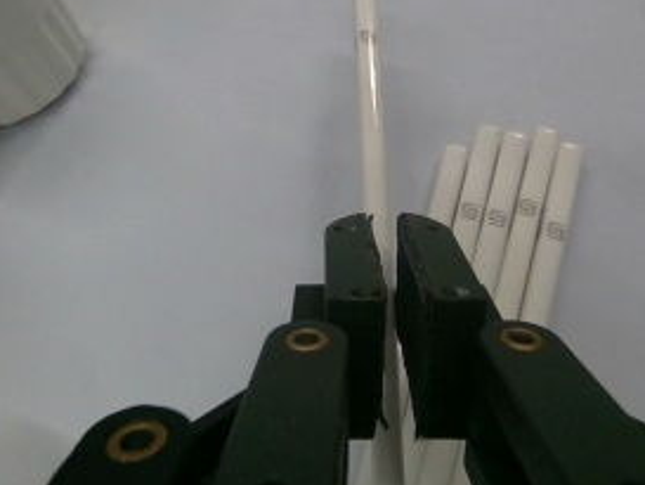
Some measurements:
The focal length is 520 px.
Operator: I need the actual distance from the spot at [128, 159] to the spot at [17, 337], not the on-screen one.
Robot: It comes to 6.4cm.
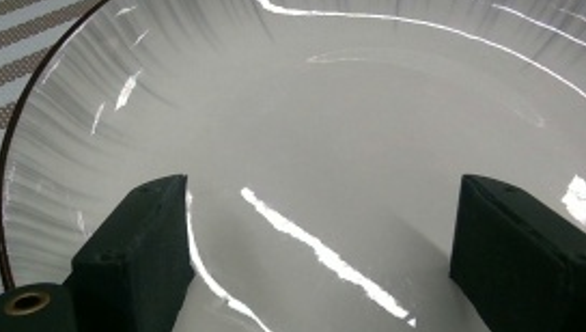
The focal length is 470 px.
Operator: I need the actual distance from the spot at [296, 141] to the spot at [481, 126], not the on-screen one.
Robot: It comes to 5.6cm.
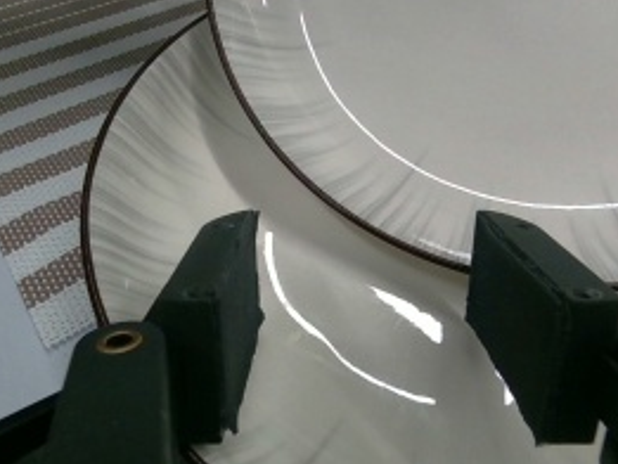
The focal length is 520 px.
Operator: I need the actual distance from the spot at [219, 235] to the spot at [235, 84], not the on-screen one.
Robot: It comes to 7.6cm.
